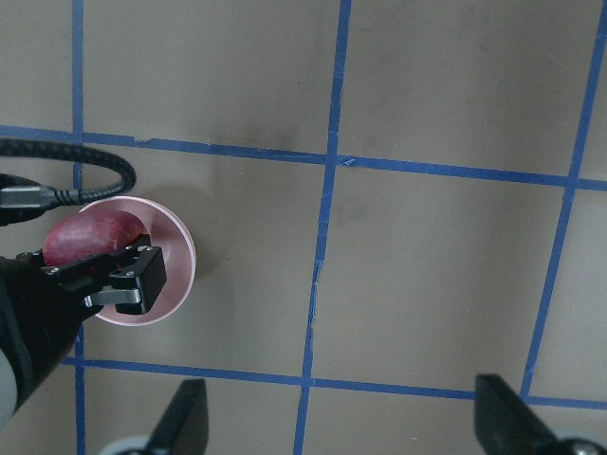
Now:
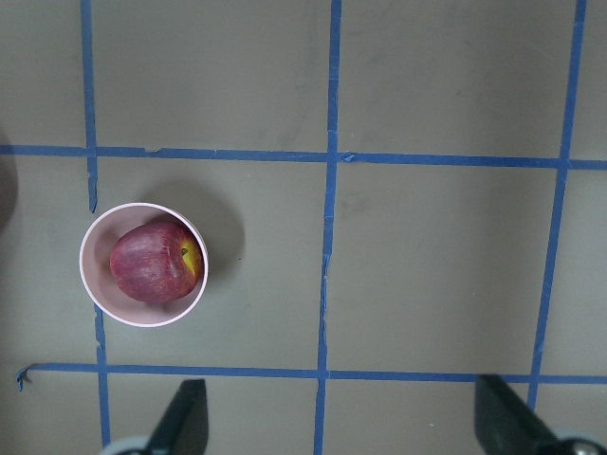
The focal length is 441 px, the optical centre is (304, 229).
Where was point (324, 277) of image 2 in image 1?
[315, 283]
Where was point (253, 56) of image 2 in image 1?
[255, 47]
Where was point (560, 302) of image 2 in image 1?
[555, 324]
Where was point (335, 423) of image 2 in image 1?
[316, 431]
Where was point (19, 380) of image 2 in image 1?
out of view
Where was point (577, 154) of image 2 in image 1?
[586, 174]
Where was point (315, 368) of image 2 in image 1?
[299, 375]
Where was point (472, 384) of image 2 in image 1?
[458, 400]
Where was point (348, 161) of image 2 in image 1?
[348, 165]
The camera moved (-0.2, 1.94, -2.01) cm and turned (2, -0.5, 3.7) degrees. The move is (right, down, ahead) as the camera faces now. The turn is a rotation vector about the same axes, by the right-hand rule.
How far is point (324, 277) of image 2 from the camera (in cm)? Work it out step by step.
Same point in image 1: (315, 283)
Lens distortion: small
With the camera's turn undone = (315, 283) rotated by (-2, 0.5, -3.7) degrees = (323, 298)
Disparity in y = 298 - 277 = 21 px
Pixels from centre = 298 - 229 = 69 px
Depth = (focal length * move down - pixels from centre * move ahead) / disparity = (441 * 1.94 - 69 * (-2.01)) / 21 = (855.54 - (-138.69)) / 21 = 994.23 / 21 = 47.3 cm
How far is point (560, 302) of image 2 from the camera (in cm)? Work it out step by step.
Same point in image 1: (555, 324)
Lens distortion: small
With the camera's turn undone = (555, 324) rotated by (-2, 0.5, -3.7) degrees = (568, 324)
Disparity in y = 324 - 302 = 22 px
Pixels from centre = 324 - 229 = 95 px
Depth = (focal length * move down - pixels from centre * move ahead) / disparity = (441 * 1.94 - 95 * (-2.01)) / 22 = (855.54 - (-190.95)) / 22 = 1046.49 / 22 = 47.6 cm
